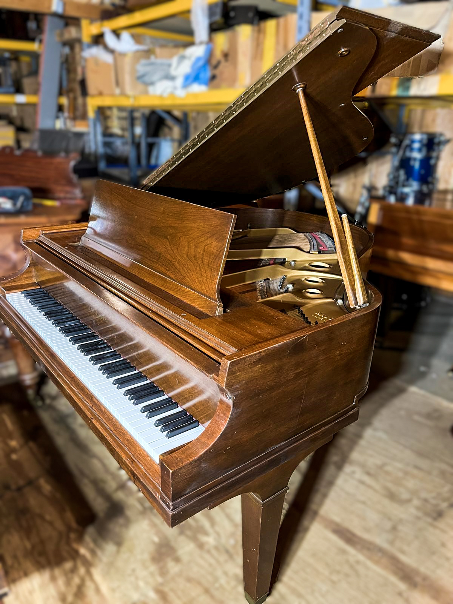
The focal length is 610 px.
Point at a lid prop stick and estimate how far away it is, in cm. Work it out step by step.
Location: (331, 207)
Edges: (298, 85), (356, 304)
Apparent size = √((356 − 298)² + (304 − 85)²) = 227 px
Real size ≈ 76.5 cm
Depth = focal length × real size ÷ apparent size = 610 × 76.5 ÷ 227 = 205.6 cm
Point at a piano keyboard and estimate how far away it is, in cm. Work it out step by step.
Location: (109, 375)
Edges: (10, 293), (184, 444)
Apparent size = √((184 − 10)² + (444 − 293)²) = 230 px
Real size ≈ 75.5 cm
Depth = focal length × real size ÷ apparent size = 610 × 75.5 ÷ 230 = 200.2 cm
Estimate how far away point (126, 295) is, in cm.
210.7
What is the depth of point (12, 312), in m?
2.530
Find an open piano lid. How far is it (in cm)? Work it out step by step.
Location: (277, 117)
Edges: (176, 197), (407, 26)
Apparent size = √((407 − 176)² + (197 − 26)²) = 287 px
Real size ≈ 102.9 cm
Depth = focal length × real size ÷ apparent size = 610 × 102.9 ÷ 287 = 218.7 cm
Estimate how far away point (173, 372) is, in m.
1.892
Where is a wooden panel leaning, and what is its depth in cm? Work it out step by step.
Location: (167, 242)
Edges: (92, 204), (220, 273)
Apparent size = √((220 − 92)² + (273 − 204)²) = 145 px
Real size ≈ 51.2 cm
Depth = focal length × real size ÷ apparent size = 610 × 51.2 ÷ 145 = 215.4 cm
